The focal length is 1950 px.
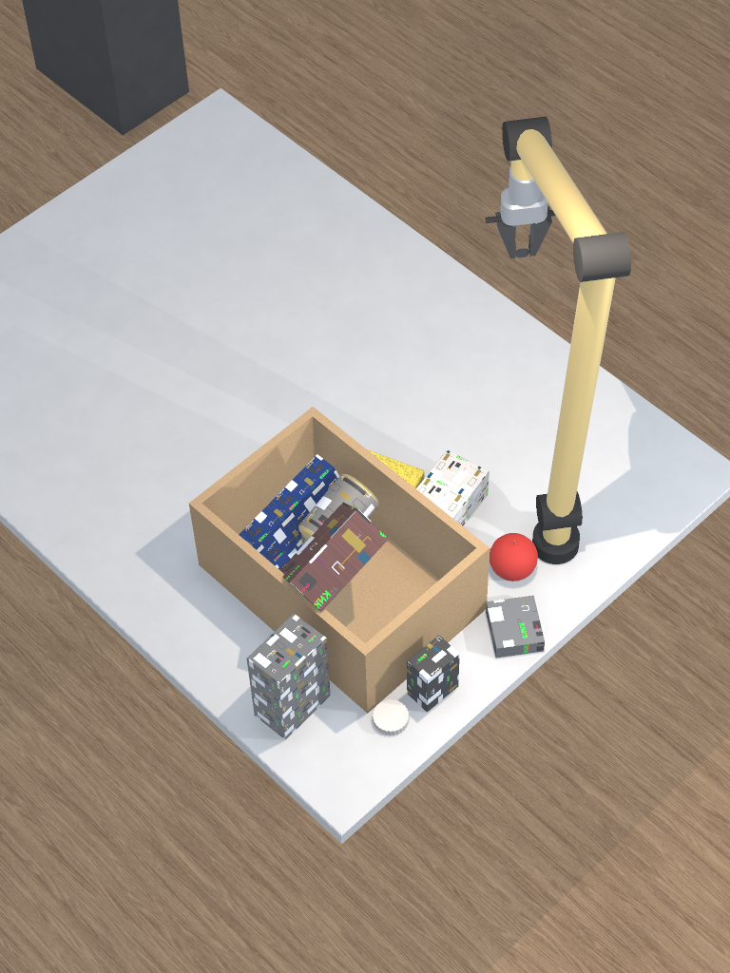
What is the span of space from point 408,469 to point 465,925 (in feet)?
3.253

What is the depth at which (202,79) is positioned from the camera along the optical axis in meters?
5.001

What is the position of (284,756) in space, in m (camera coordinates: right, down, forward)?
(-0.119, 0.400, 2.881)

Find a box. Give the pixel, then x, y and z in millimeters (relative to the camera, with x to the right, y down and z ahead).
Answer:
[432,673], at (99, 273, 2846)

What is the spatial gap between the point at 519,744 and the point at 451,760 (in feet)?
0.462

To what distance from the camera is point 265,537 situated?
293.0 centimetres

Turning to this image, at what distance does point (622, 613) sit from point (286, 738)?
51.87 inches

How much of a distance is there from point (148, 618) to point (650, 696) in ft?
4.249

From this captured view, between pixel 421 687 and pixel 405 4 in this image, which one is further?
pixel 405 4

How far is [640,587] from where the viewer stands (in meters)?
4.073

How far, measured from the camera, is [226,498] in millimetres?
2992

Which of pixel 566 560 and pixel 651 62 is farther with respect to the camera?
pixel 651 62

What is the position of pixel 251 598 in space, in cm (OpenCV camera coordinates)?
(-17.5, 17.2, 299.4)

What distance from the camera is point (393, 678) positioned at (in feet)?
9.567

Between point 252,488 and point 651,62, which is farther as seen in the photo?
point 651,62

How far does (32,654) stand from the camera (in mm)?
4009

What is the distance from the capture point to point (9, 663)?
3.997 meters

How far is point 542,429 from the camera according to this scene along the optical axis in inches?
126.97
